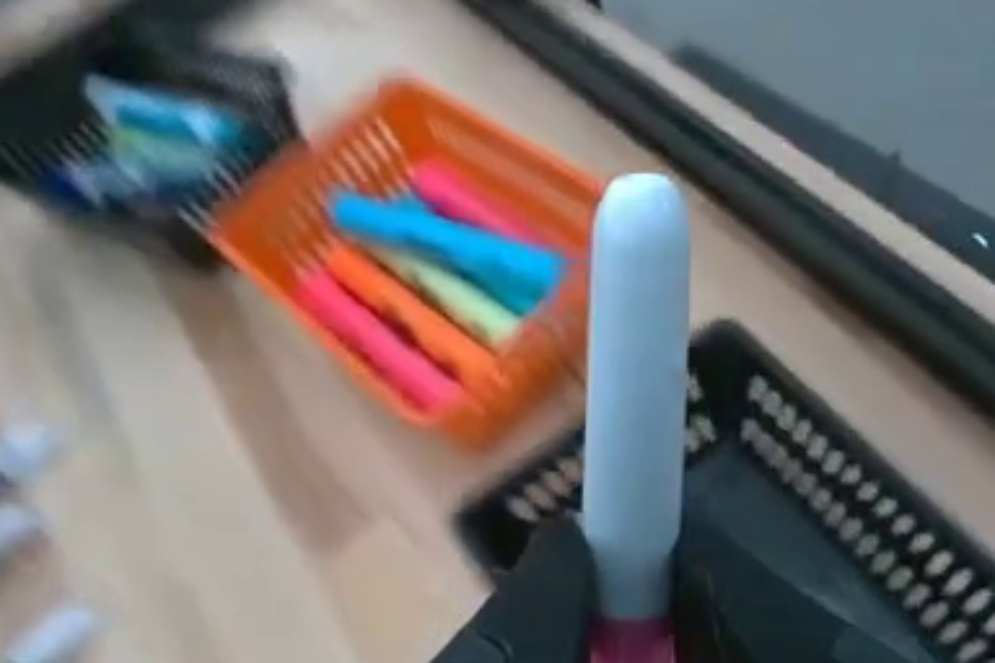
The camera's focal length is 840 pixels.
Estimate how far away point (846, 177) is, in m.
0.79
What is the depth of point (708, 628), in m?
0.08
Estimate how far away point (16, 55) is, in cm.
55.2
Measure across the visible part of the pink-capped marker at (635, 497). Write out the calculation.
True span ≈ 1.1 cm
Endpoints: (584, 497), (680, 497)
Apparent span = 680 - 584 = 96 px
